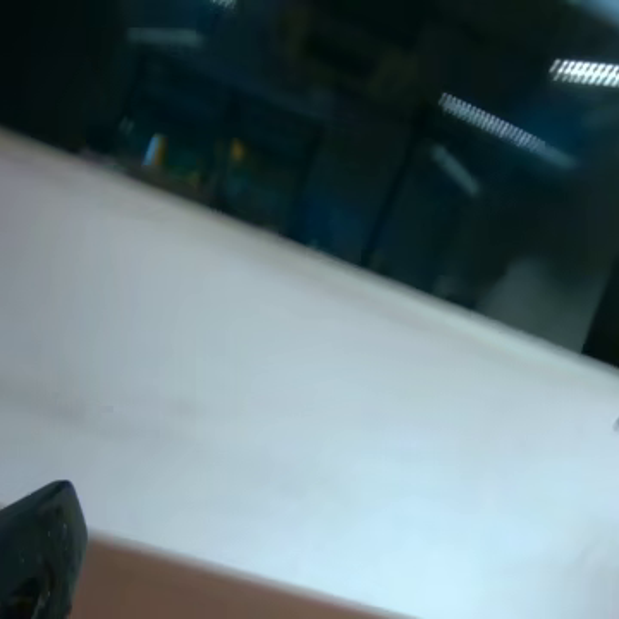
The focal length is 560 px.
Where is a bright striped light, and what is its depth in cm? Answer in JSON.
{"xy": [458, 109], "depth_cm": 64.2}
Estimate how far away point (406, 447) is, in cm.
69.5
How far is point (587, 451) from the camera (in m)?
0.738
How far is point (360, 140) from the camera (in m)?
0.633
